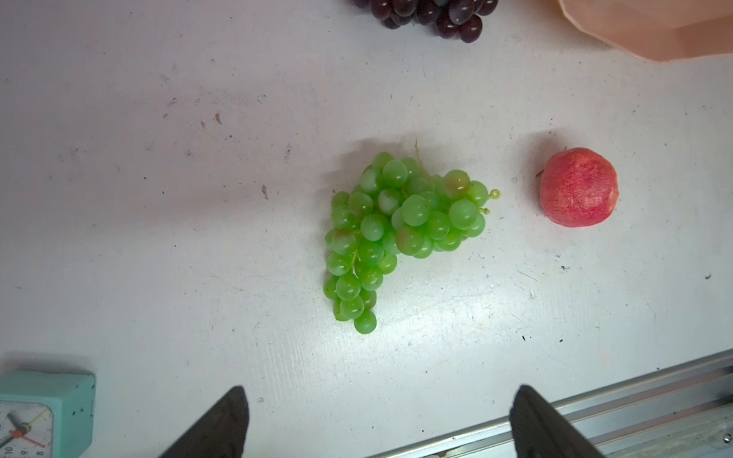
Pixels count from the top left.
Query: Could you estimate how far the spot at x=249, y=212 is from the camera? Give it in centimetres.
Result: The spot at x=249, y=212 sits about 25.1 centimetres away.
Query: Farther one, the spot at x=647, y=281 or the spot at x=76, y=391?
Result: The spot at x=647, y=281 is the more distant one.
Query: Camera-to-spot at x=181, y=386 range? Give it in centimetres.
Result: Estimated at 25.4 centimetres.
